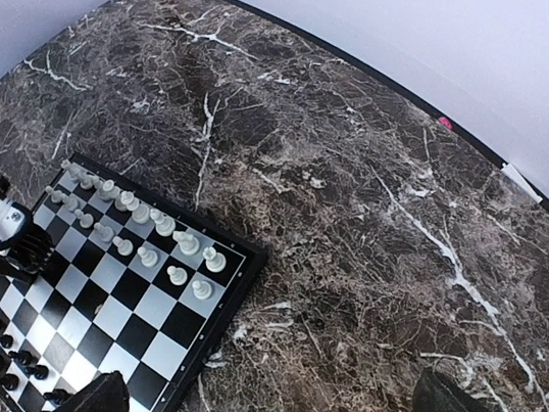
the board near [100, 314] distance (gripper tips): 25.9 cm.
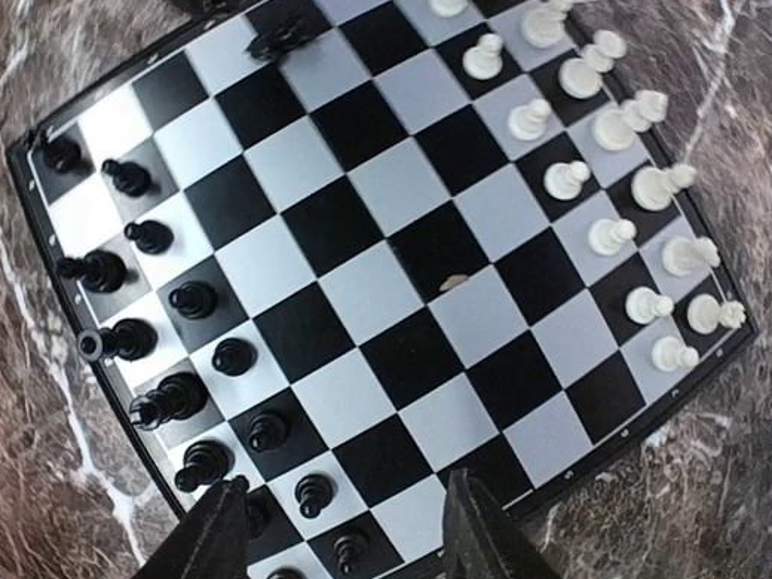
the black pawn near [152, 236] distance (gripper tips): 14.6 cm.
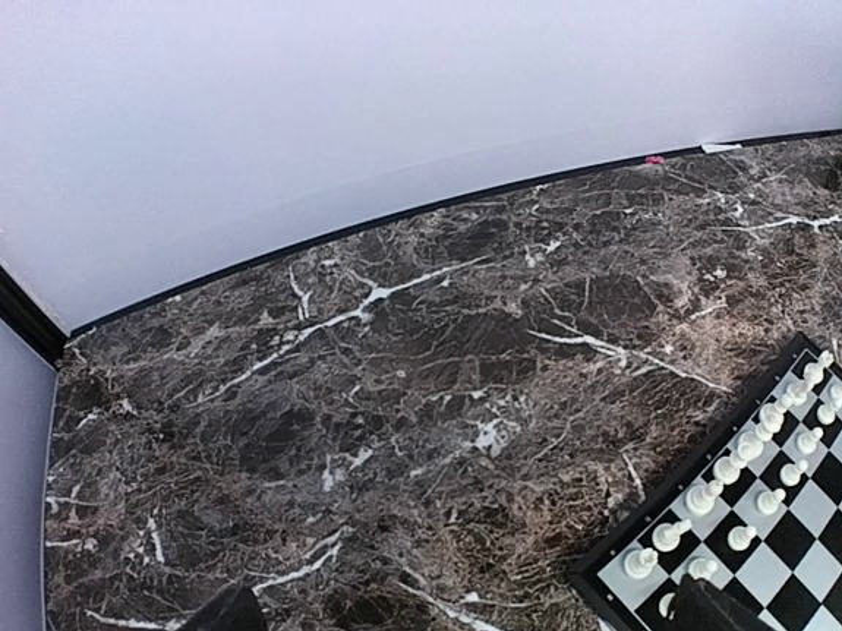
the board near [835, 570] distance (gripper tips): 30.8 cm.
